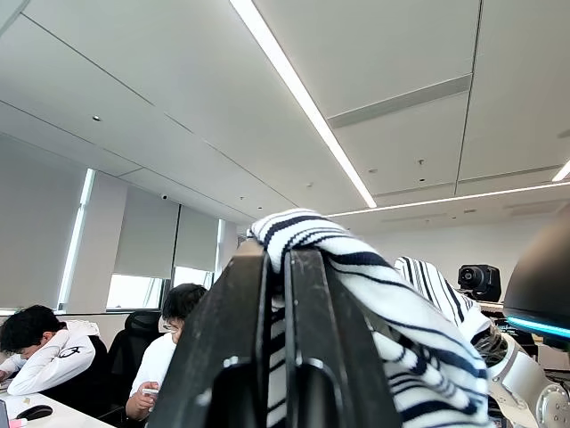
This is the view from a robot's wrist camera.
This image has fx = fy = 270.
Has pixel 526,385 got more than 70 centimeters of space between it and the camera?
no
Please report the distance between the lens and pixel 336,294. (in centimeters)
6.6
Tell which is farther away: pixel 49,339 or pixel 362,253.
pixel 49,339
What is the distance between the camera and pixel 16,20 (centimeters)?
138.3
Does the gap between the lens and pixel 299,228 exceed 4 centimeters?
yes
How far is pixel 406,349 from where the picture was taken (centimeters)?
8.6
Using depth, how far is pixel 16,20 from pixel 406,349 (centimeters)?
229.9
